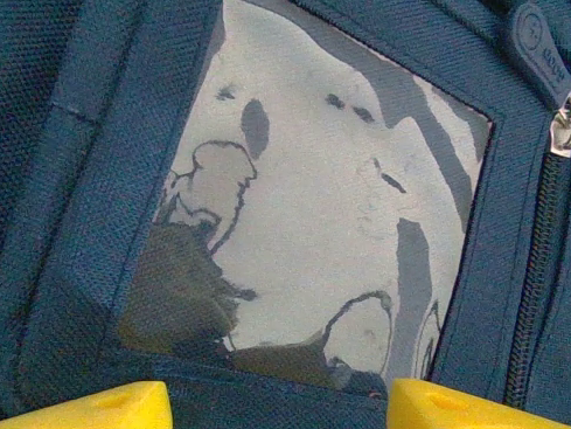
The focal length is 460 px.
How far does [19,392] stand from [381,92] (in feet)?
0.36

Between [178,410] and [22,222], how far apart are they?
5.0cm

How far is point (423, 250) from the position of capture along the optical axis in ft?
0.43

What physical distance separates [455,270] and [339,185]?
5.0cm

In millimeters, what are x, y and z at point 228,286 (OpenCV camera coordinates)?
(-13, 17, 106)

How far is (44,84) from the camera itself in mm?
90

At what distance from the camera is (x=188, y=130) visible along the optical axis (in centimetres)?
10.3

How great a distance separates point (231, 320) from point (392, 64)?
8.1 centimetres

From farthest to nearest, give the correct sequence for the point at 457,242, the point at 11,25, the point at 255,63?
the point at 457,242
the point at 255,63
the point at 11,25

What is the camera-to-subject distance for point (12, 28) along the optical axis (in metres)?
0.09

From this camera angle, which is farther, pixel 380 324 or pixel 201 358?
pixel 380 324

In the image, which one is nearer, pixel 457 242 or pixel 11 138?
pixel 11 138

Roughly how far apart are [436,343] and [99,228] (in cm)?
9.9

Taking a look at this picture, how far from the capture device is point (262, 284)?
109 millimetres

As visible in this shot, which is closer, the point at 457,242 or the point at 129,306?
the point at 129,306

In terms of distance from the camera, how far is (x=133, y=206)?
0.09m

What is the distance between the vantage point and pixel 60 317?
83 millimetres

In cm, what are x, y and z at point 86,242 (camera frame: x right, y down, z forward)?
(-3.8, 0.5, 8.5)

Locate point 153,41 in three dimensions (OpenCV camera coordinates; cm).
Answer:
(-2.8, -3.6, 9.7)

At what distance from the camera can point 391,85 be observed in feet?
0.42

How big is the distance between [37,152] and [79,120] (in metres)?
0.01

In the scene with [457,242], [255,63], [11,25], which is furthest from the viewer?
[457,242]

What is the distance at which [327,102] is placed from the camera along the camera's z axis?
4.66 inches
